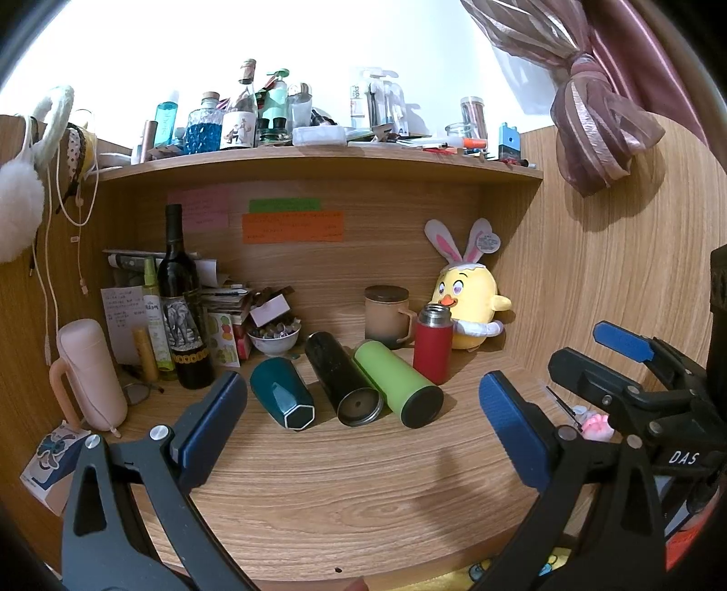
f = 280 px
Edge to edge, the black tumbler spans 0.056m.
